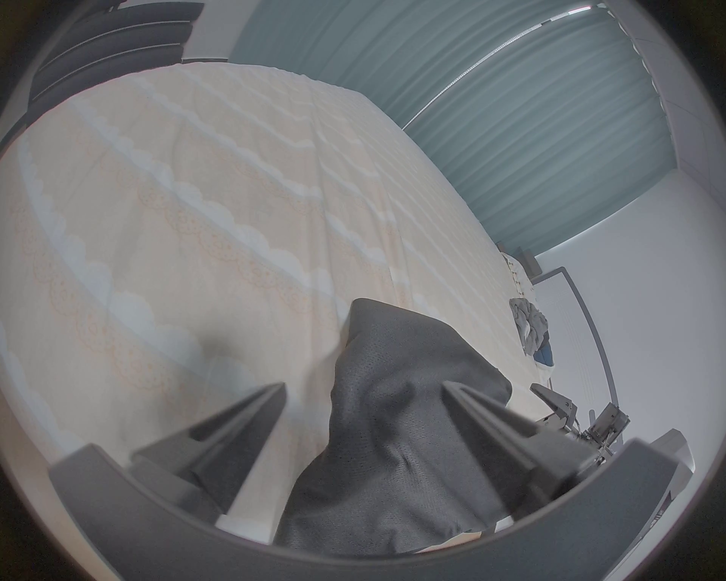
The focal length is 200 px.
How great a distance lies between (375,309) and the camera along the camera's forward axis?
0.504ft

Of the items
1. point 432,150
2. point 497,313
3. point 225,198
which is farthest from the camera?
point 432,150

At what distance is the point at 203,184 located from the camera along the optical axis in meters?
0.103

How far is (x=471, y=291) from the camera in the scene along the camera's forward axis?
1.236ft

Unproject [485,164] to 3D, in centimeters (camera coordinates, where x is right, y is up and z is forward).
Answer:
(93.1, 94.9, 115.8)

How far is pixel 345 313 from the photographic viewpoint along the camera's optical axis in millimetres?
144

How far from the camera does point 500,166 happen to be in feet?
3.704

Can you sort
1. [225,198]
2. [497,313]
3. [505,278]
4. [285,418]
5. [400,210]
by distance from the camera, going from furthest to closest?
[505,278]
[497,313]
[400,210]
[225,198]
[285,418]

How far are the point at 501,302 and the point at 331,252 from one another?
2.150 ft

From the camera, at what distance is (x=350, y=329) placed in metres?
0.138

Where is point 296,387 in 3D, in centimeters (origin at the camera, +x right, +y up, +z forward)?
(-3.6, -5.3, 9.8)

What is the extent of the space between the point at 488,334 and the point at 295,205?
40.7 cm

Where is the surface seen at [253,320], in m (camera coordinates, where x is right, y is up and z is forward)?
(-0.059, -0.016, 0.099)

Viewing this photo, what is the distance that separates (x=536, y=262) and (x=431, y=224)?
1902 millimetres

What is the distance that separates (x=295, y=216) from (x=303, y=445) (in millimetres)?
156

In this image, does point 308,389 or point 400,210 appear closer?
point 308,389

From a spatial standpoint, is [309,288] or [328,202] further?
[328,202]

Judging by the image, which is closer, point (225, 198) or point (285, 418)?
point (285, 418)

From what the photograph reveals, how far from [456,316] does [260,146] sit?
1.067 feet

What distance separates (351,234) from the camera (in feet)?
0.602

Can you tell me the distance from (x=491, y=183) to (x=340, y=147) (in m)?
1.576

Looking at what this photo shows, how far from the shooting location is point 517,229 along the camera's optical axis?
144.9 centimetres

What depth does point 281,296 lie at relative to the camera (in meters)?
0.115
